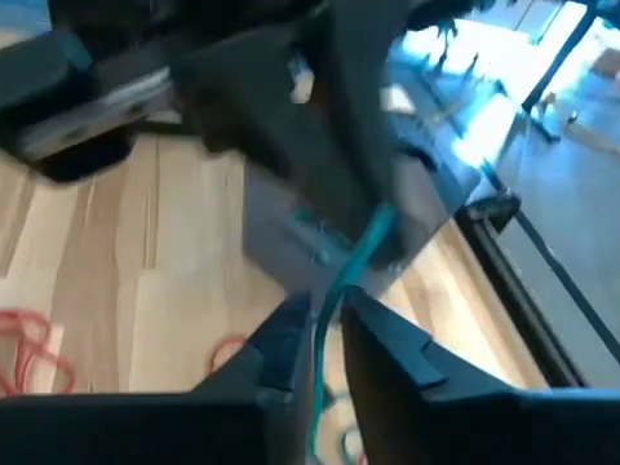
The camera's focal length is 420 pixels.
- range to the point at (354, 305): 0.09 m
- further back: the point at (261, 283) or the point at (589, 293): the point at (589, 293)
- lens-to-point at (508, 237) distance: 1.98 m
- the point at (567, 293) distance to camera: 1.79 m
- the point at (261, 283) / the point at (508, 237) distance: 1.90 m
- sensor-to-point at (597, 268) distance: 1.98 m
